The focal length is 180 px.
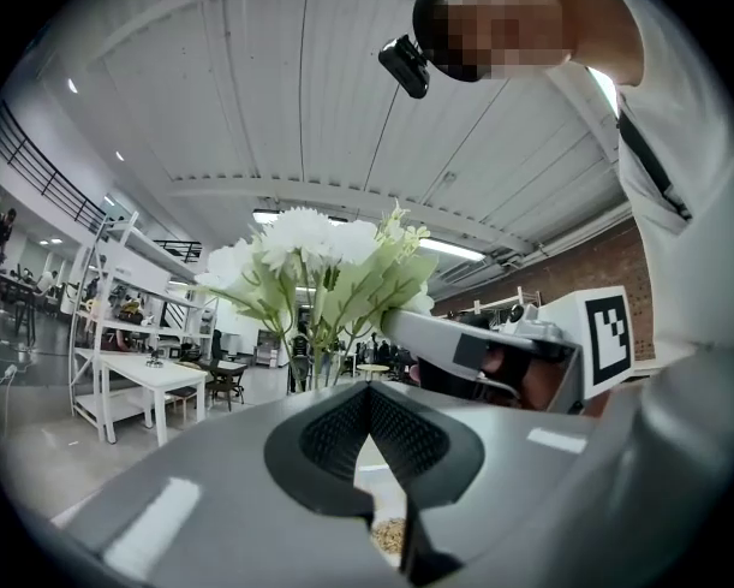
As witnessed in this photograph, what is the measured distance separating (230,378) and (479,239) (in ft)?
14.936

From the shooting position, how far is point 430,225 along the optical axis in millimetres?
2699

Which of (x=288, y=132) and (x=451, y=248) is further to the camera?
(x=451, y=248)

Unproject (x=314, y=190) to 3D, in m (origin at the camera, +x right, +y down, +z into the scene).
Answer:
(-0.631, -1.235, 1.950)

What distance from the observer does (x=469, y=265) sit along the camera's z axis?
3603mm

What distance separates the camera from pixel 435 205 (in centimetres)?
226.7

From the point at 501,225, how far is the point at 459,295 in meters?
2.601

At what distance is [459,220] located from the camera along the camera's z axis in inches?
94.01

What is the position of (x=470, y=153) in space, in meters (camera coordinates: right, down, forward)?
(1.057, -1.449, 1.432)

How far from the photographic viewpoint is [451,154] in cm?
149.4

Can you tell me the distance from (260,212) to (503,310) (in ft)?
15.632

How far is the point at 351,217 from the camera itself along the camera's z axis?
263.4cm

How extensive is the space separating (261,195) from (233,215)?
1170 mm

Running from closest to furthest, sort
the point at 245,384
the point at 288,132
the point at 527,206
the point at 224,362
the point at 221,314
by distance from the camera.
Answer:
1. the point at 288,132
2. the point at 527,206
3. the point at 224,362
4. the point at 245,384
5. the point at 221,314

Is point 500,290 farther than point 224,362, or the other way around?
point 500,290

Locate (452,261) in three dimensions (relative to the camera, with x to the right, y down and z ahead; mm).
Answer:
(1924, -736, 3831)

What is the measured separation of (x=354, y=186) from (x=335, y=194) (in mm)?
261

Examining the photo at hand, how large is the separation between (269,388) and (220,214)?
3.550m

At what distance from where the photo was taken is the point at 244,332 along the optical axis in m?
5.237

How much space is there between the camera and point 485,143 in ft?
4.208

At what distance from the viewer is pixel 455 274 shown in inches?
159.19

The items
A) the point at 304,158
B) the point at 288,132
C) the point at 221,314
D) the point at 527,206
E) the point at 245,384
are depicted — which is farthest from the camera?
the point at 221,314

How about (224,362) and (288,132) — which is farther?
(224,362)
